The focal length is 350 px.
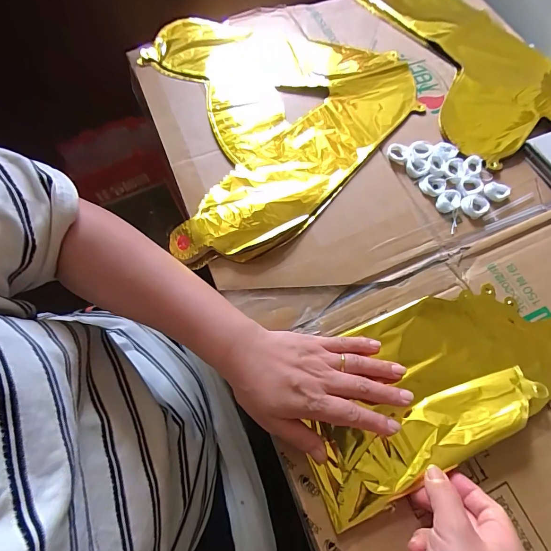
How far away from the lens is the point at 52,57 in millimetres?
1042

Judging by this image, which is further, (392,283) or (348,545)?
(392,283)

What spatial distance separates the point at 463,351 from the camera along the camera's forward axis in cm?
33.1

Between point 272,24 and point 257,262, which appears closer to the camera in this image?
point 257,262

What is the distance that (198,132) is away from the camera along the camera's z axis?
474 millimetres

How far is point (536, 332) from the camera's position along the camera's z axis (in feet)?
1.128

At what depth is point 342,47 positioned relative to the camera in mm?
529

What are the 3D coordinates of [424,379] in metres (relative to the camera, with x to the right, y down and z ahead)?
(0.144, 0.100, 0.326)

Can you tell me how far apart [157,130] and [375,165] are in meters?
0.286

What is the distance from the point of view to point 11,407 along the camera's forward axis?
0.223 meters

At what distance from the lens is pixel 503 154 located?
0.441m

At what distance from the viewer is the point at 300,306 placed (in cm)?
37.2

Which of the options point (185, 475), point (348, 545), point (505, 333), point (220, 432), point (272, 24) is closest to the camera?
point (348, 545)

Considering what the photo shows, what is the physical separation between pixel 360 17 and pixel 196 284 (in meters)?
0.546

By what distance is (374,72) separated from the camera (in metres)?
0.505

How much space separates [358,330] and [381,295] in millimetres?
49

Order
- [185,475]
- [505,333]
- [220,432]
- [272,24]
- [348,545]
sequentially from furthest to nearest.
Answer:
[272,24] > [220,432] > [185,475] > [505,333] > [348,545]

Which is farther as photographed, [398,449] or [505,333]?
[505,333]

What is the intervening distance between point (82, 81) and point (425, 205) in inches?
42.34

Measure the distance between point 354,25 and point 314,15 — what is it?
0.222 ft

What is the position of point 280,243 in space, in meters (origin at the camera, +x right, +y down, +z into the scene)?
(0.008, -0.034, 0.385)

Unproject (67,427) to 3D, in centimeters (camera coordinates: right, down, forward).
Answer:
(-14.0, 10.5, 25.0)

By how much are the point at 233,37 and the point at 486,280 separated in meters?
0.498
